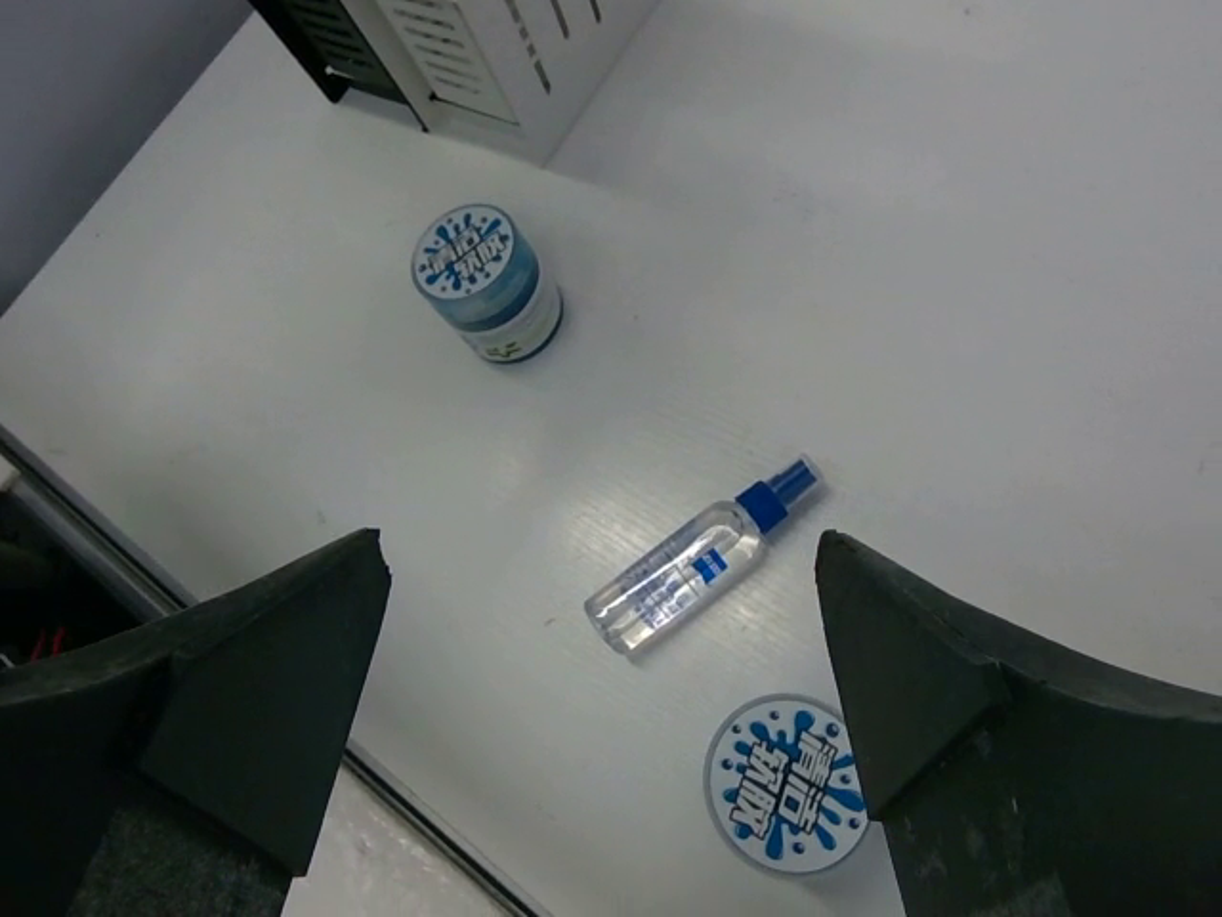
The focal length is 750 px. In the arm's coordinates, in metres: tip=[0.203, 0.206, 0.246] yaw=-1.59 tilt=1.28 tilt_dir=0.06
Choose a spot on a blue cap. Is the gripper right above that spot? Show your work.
Blue cap: pixel (770, 501)
Where the gripper would land: (759, 677)
Gap right in the image: about 0.014 m
Gap up in the image: about 0.077 m
Image right, in the arm's axes = (cos(yaw), sin(yaw)) = (cos(-1.59), sin(-1.59)) = (-0.019, -1.000)
Image up, in the arm's axes = (-sin(yaw), cos(yaw)) = (1.000, -0.019)
Move = gap right * image right + gap up * image up = 0.014 * (-0.019, -1.000) + 0.077 * (1.000, -0.019) = (0.077, -0.015) m
New position = tip + move = (0.203, 0.206) + (0.077, -0.015) = (0.280, 0.191) m
Distance to move = sqrt(0.077^2 + (-0.015)^2) = 0.078 m
Lined up (within 0.02 m)? 0.078 >= 0.02, so no
